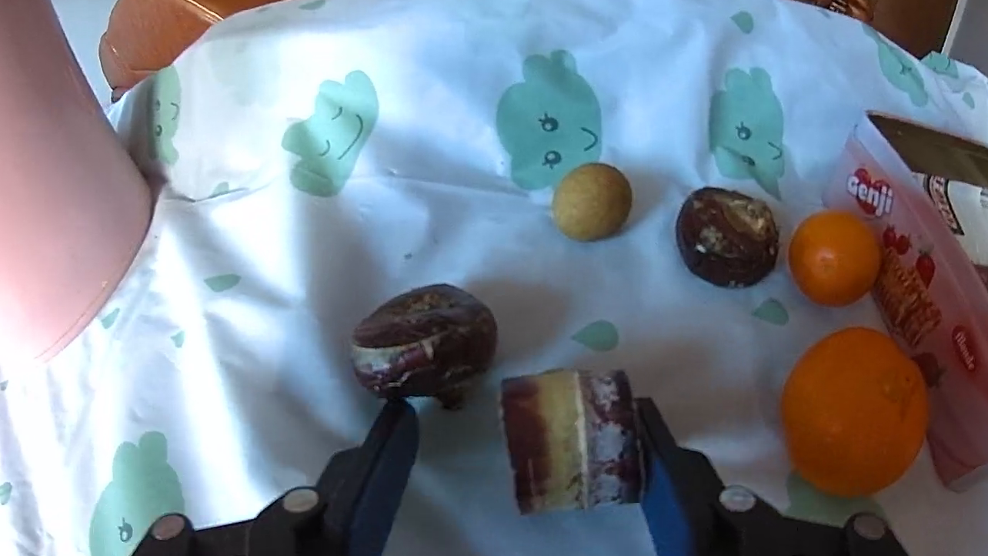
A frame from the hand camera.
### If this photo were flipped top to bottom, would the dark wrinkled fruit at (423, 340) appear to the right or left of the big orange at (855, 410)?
Left.

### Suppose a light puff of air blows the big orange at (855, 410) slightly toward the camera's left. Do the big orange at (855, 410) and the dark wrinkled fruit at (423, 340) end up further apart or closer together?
Closer together.

